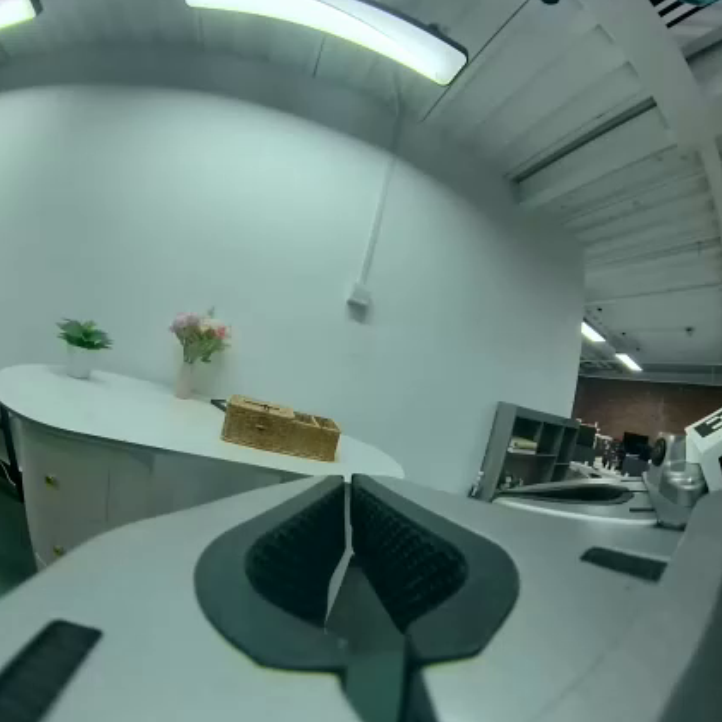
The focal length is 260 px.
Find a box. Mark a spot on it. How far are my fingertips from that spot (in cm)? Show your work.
Where the fingertips would meet: pixel (367, 471), depth ≈ 11.0 cm
Box: pixel (282, 427), depth ≈ 66.0 cm
Forward = object depth - fingertip depth = 66.0 - 11.0 = 55.0 cm
Right of the fingertips ≈ -18.6 cm
Down from the fingertips ≈ 14.8 cm
Distance = sqrt(forward^2 + right^2 + down^2) = sqrt(55.0^2 + (-18.6)^2 + 14.8^2) = 59.9 cm
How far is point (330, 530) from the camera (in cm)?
8.9
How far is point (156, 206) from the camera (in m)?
0.921
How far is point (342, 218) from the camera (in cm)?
120.3
